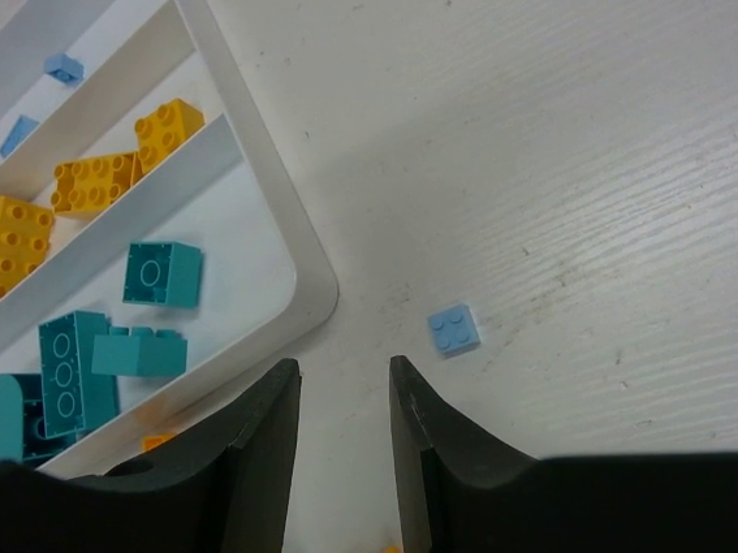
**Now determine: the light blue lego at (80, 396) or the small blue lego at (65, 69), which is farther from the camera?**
the small blue lego

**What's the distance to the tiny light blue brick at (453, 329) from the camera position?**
roughly 20 cm

